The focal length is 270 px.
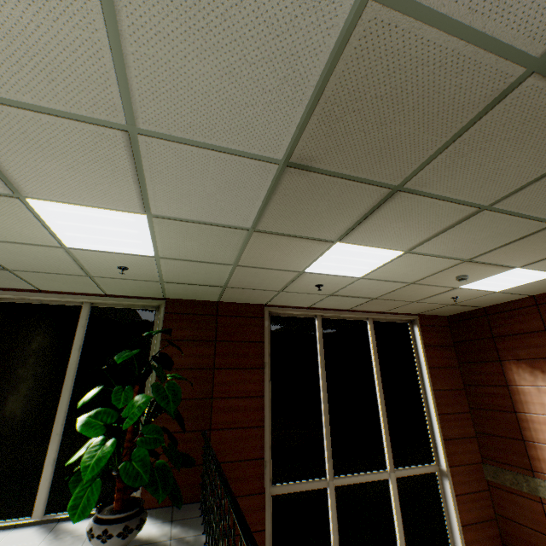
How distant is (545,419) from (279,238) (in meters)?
6.26

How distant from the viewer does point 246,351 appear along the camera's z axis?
5.38 m

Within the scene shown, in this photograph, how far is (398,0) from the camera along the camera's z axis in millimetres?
1142

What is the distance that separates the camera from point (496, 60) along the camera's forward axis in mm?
1355

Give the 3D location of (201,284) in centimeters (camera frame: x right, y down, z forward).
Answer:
(-118, 19, 452)

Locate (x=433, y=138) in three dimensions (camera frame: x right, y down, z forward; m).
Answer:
(1.06, -0.88, 1.80)

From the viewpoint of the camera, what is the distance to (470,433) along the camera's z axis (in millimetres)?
6242

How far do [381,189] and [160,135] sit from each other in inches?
67.9

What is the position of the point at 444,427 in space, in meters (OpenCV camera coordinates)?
(3.84, 3.46, 6.10)

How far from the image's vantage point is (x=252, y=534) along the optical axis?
159 centimetres

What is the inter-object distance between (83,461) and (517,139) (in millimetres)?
4946

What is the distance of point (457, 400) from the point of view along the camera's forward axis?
254 inches

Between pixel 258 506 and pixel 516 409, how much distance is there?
542cm

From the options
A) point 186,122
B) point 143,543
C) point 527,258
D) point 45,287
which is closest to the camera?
point 186,122

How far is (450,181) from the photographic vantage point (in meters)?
2.20

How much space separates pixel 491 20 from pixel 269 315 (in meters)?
5.26

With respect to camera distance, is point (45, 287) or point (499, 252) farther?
point (45, 287)

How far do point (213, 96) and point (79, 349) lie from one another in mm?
4899

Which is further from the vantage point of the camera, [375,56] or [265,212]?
[265,212]

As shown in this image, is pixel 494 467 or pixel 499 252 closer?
pixel 499 252

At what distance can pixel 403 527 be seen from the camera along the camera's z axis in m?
5.29

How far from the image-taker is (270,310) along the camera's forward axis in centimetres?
579

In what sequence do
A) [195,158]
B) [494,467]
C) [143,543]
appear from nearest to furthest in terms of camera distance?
[195,158] < [143,543] < [494,467]
